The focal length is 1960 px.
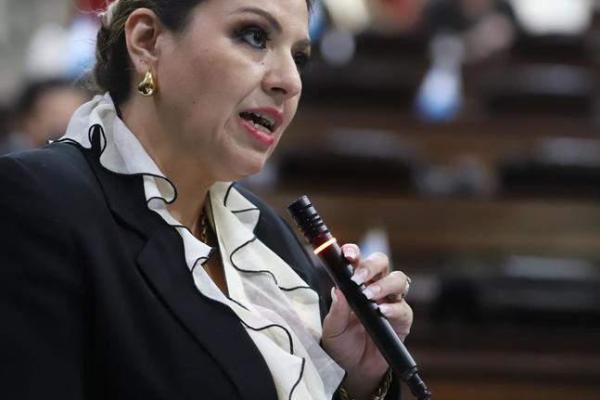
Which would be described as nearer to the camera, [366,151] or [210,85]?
[210,85]

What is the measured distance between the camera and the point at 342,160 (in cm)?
609

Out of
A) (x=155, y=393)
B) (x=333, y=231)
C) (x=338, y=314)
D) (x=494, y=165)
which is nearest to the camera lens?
(x=155, y=393)

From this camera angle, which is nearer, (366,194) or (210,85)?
(210,85)

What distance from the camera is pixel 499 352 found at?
11.5 feet

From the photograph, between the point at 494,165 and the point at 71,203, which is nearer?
the point at 71,203

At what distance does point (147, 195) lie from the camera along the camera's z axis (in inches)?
85.4

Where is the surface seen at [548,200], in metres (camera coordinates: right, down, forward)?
(0.78, 0.00, 6.17)

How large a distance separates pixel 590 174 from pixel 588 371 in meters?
2.76

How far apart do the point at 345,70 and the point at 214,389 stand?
6.26m

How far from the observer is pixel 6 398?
178 cm

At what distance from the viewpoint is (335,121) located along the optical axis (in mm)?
7895

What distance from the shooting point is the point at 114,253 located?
6.66ft

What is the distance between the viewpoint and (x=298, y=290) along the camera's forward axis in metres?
2.44

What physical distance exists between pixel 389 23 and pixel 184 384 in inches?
533

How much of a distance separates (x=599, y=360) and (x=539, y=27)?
11243 millimetres

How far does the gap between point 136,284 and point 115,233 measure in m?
0.07

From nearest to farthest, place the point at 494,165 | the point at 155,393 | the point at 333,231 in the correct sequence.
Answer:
the point at 155,393
the point at 333,231
the point at 494,165

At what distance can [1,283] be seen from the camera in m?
1.84

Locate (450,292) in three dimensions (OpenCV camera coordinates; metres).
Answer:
(0.29, 0.18, 3.79)

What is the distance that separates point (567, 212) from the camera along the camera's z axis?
20.3ft

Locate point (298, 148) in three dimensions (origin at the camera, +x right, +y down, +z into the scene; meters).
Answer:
(-0.01, -0.16, 6.26)

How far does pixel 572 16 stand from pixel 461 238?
31.0 ft
